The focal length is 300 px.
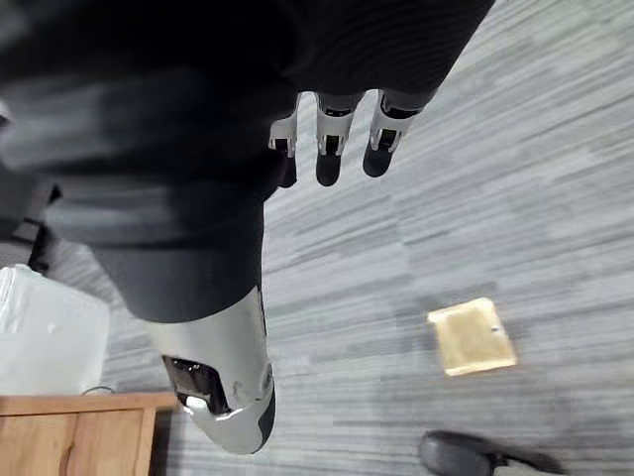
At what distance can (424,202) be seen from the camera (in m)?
0.633

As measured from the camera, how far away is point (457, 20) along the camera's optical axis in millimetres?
65

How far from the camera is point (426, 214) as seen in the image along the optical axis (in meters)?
0.621

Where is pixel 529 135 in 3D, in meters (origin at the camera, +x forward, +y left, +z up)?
(0.554, -0.407, 0.210)

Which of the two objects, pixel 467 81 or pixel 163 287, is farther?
pixel 467 81

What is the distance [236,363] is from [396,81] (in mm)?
82

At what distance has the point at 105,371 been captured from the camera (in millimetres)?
1233

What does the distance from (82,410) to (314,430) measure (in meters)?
0.541

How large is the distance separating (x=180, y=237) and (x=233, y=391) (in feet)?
0.136

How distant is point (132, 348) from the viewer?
1180mm

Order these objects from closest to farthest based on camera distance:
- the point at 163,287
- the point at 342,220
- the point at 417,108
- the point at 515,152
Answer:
the point at 163,287, the point at 417,108, the point at 515,152, the point at 342,220

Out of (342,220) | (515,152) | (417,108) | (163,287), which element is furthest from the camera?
(342,220)

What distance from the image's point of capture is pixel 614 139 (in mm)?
474

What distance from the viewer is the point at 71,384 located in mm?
1119

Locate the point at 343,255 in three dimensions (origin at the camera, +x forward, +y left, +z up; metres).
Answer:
(0.711, -0.080, -0.016)

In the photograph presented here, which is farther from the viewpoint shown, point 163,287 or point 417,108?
point 417,108

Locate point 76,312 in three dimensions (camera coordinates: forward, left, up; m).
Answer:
(1.216, 0.954, -0.263)

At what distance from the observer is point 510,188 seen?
1.778 feet

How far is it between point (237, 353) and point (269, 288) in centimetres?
77.0

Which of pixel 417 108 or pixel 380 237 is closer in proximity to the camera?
pixel 417 108

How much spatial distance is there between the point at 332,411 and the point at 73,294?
123.3 centimetres

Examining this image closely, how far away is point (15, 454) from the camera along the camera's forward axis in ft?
1.834

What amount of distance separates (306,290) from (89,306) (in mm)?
1072
